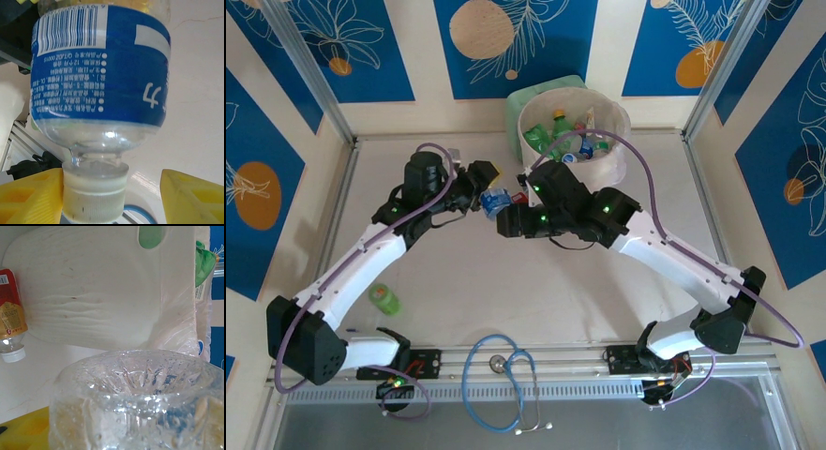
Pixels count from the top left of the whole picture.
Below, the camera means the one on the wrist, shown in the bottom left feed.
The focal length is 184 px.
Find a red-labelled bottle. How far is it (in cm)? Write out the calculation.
Position in the image: (6, 315)
Edge pixels: (8, 269), (8, 362)
Size in the image = 362 - 269 = 93 px
True size ~ 13.4 cm
Distance = focal length * true size / size in the image = 184 * 13.4 / 93 = 26.5 cm
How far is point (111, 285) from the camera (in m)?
0.199
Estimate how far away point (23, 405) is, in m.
0.329
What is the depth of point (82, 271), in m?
0.212
